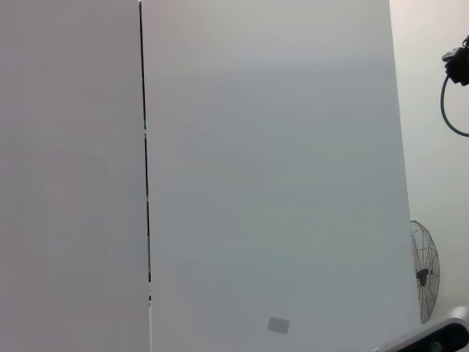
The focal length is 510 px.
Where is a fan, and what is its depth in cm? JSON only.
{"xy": [425, 251], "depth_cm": 272.2}
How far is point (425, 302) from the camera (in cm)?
270.8
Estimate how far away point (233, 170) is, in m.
0.829
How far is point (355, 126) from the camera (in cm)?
78.9
